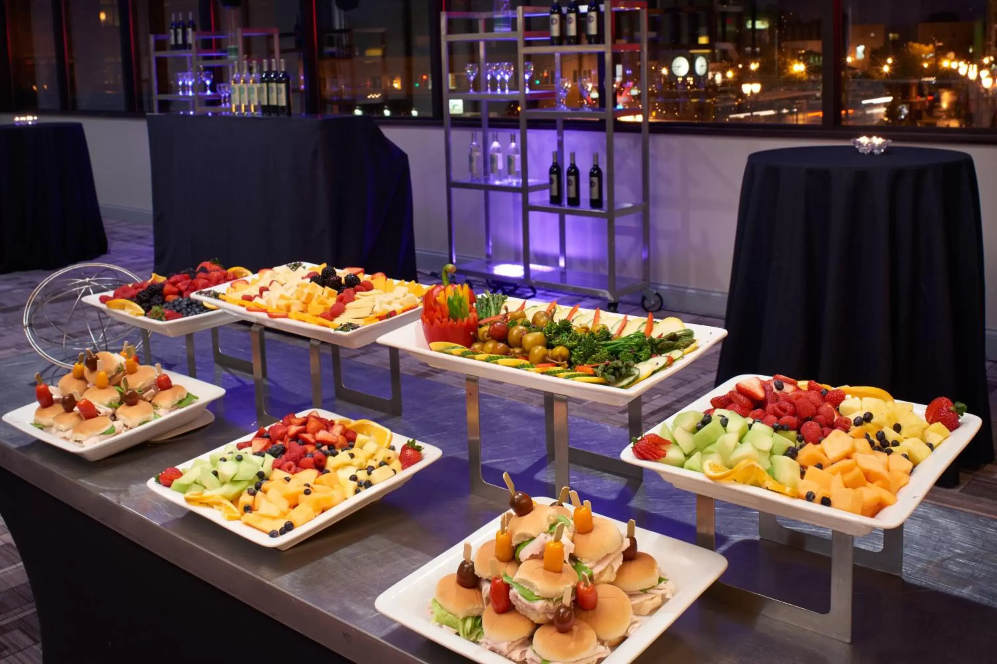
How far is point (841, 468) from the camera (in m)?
1.277
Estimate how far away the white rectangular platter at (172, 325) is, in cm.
227.1
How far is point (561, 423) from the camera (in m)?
1.713
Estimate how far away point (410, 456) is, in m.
1.662
